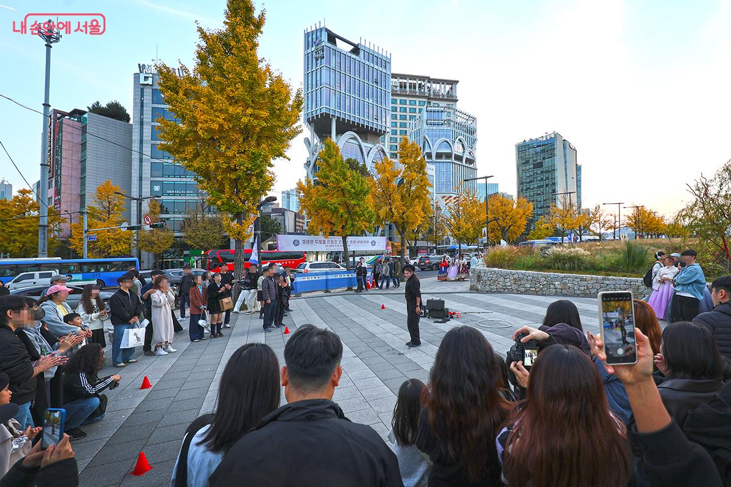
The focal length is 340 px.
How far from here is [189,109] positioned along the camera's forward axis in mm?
12008

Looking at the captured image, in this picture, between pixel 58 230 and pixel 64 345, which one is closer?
pixel 64 345

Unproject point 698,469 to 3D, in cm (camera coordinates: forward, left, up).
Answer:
(120, -118, -80)

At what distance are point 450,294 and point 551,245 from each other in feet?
26.4

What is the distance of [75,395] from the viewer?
4.20 m

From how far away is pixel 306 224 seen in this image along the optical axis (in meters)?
60.3

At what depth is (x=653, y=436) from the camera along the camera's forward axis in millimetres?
1229

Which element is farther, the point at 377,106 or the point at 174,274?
the point at 377,106

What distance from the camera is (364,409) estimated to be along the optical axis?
15.3 feet

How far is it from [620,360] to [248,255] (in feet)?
108

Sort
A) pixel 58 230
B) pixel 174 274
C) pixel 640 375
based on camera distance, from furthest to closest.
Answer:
1. pixel 58 230
2. pixel 174 274
3. pixel 640 375

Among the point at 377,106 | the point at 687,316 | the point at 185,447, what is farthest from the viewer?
the point at 377,106

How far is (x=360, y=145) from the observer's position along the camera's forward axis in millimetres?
71688

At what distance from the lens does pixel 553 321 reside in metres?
3.36

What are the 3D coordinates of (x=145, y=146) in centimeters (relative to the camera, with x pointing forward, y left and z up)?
(4919, 3189, 1411)

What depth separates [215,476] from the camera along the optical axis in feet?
4.00

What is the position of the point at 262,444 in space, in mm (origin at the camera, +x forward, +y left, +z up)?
(1221, 372, -726)

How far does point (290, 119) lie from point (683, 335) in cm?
1368

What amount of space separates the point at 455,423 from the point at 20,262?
30.5m

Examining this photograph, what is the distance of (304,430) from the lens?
1.27 m

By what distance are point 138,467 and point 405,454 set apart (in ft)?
9.74

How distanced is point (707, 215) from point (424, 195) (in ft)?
53.2
